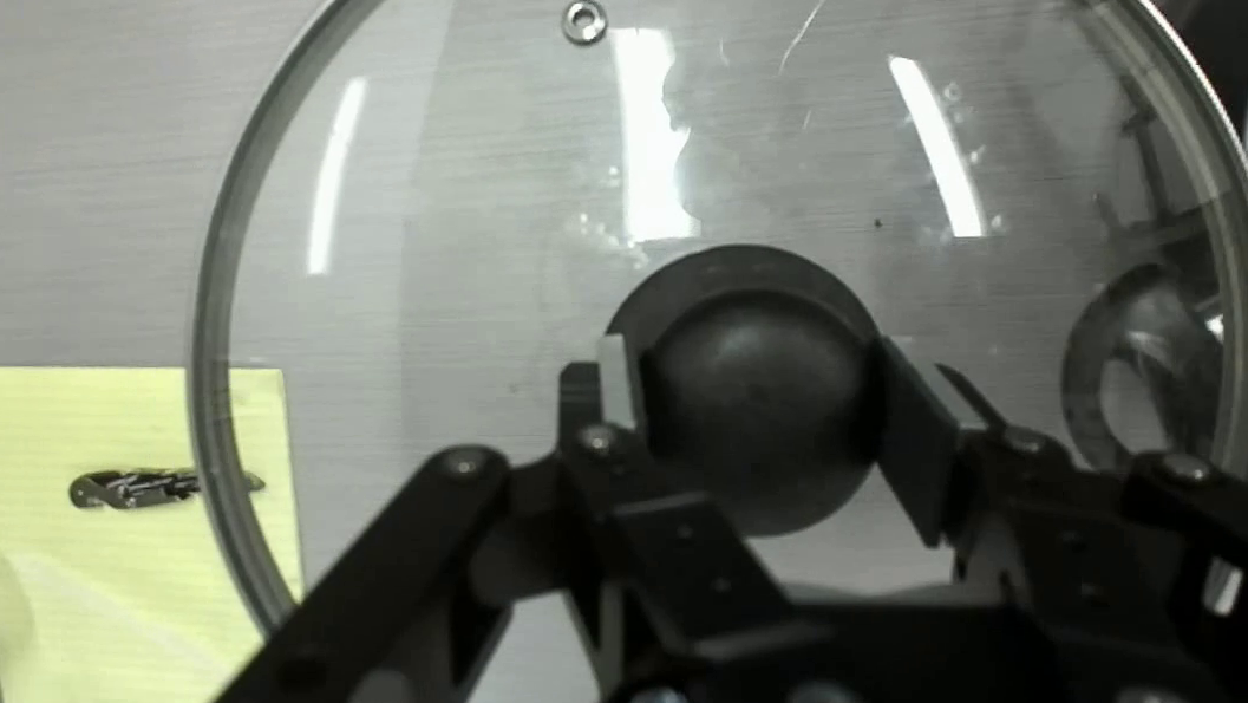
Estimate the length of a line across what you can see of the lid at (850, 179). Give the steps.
Actual size ≈ 24.3 cm
Opposite edges: (199, 277), (1227, 123)
Apparent size = √((1227 - 199)² + (277 - 123)²) = 1039 px
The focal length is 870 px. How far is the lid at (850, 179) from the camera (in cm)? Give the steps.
Distance from the camera = focal length · actual size / apparent size = 870 · 24.3 / 1039 = 20.3 cm
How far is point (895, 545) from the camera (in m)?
0.43
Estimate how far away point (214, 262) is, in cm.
21.2
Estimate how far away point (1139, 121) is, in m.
0.21
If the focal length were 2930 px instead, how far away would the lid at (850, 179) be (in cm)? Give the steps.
Distance from the camera = focal length · actual size / apparent size = 2930 · 24.3 / 1039 = 68.5 cm
